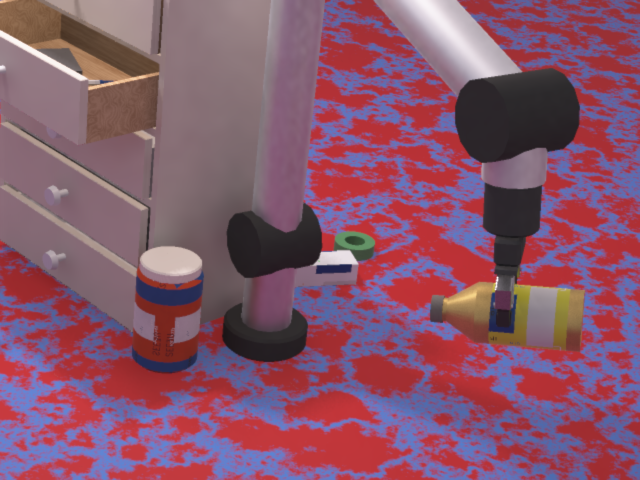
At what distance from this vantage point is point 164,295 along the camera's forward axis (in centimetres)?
202.1

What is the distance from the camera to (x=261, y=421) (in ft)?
6.569

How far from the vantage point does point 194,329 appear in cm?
206.8

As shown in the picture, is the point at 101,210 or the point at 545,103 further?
the point at 101,210

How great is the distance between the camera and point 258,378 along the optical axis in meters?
2.094

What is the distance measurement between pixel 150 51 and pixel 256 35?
0.162m

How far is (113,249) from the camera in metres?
2.129

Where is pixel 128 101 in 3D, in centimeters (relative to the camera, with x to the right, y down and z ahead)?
(-23.9, -17.3, 197.2)

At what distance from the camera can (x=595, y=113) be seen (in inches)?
122.21

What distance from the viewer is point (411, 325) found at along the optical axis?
226.5 cm

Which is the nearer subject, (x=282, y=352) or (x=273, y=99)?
(x=273, y=99)

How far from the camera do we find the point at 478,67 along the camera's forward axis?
1654 millimetres

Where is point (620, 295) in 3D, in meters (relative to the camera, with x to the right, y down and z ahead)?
(0.459, 0.085, 2.417)

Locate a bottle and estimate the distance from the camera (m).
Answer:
(529,319), 1.689 m

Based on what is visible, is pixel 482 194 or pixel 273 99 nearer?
pixel 273 99

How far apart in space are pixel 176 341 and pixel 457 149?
968 mm

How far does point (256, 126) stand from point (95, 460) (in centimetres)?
51.1

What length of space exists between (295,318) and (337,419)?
20.3cm
